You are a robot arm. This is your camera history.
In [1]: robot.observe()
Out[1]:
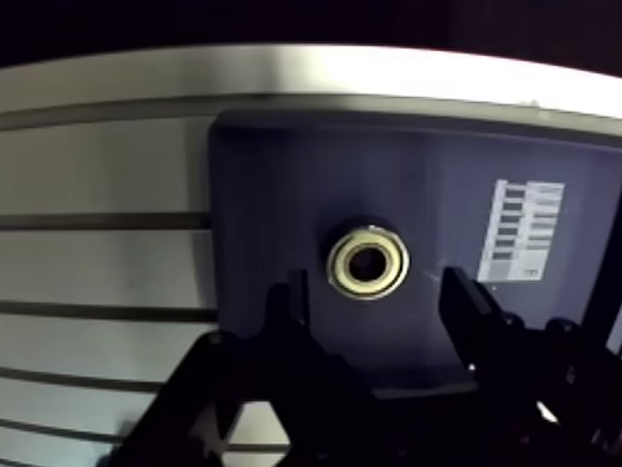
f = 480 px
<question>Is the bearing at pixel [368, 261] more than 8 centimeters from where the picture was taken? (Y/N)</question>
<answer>Y</answer>
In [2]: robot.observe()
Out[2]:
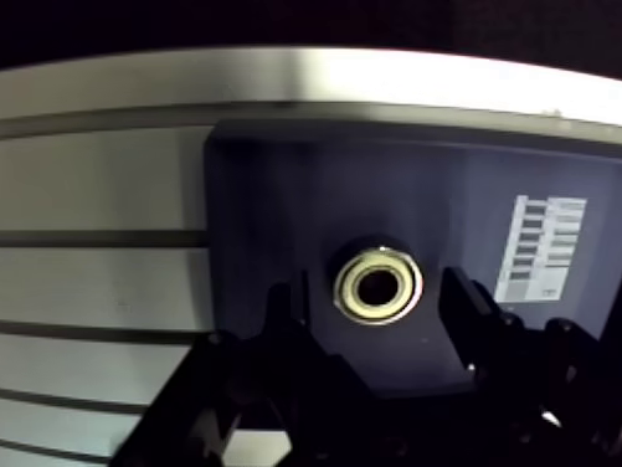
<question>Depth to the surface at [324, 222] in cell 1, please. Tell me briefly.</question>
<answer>Approximately 19.7 centimeters.</answer>
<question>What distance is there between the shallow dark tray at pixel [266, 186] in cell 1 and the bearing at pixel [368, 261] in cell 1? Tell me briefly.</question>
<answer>Roughly 5.3 centimeters in a straight line.</answer>
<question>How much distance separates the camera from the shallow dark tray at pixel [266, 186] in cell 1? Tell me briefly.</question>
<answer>I'd estimate 18.9 centimeters.</answer>
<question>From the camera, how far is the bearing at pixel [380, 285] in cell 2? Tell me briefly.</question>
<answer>Roughly 18.1 centimeters.</answer>
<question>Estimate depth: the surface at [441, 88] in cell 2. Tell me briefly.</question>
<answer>Around 16.5 centimeters.</answer>
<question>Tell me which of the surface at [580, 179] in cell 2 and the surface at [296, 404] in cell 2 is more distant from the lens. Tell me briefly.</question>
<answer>The surface at [580, 179] in cell 2 is further.</answer>
